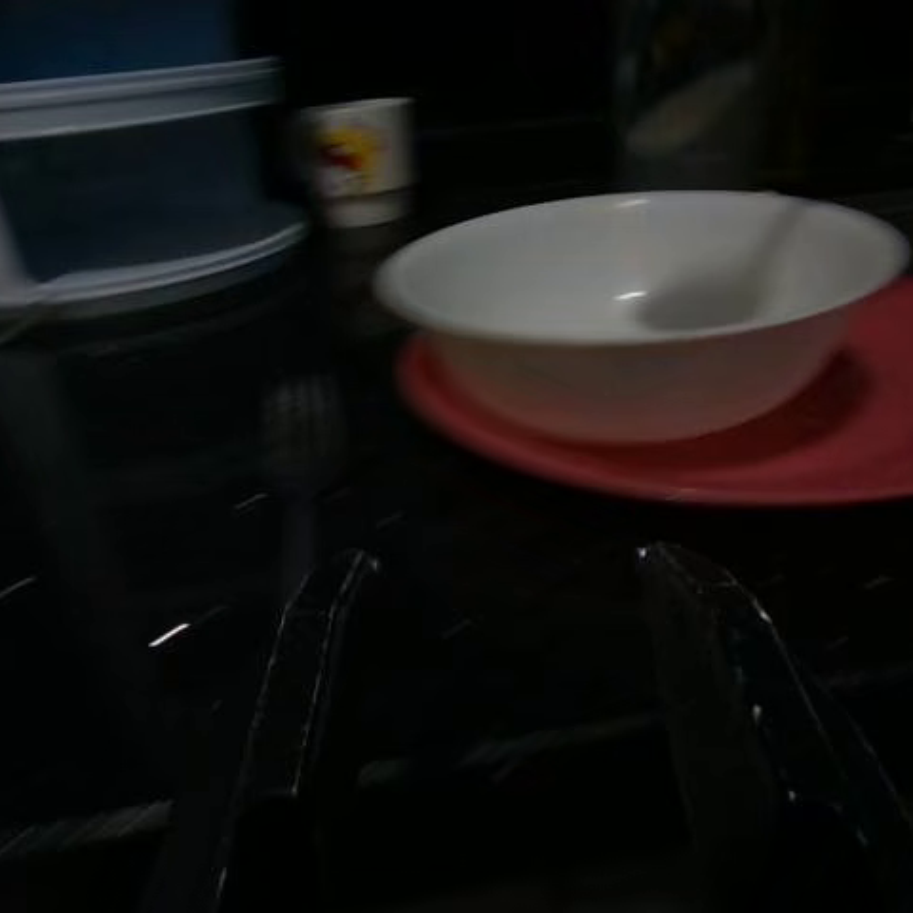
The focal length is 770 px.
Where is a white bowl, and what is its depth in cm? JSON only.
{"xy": [569, 314], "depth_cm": 31.1}
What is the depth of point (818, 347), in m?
0.212
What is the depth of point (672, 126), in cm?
53.6
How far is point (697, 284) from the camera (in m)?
0.303
